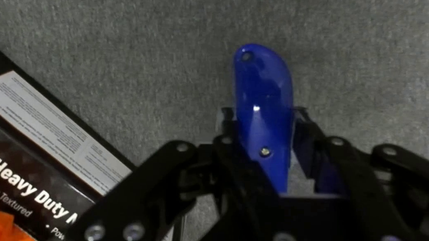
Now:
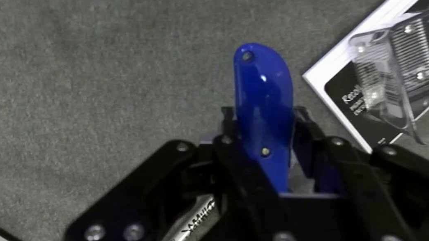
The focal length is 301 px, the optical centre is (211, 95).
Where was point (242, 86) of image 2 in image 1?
moved
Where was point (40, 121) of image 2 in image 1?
hidden
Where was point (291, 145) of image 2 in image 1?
on the gripper
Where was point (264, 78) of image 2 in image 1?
moved
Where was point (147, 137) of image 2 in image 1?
[373, 106]
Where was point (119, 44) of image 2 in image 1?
out of view
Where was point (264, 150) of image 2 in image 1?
moved
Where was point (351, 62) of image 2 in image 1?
out of view
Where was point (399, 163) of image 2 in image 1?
on the gripper
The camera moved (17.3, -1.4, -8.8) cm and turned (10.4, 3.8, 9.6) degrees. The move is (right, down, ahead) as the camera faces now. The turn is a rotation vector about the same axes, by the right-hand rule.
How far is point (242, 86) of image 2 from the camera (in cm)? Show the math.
In image 1: it moved, so can't triangulate
Depth ≈ 14.6 cm
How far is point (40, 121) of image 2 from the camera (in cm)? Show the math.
In image 1: hidden, so can't triangulate
Depth ≈ 30.1 cm
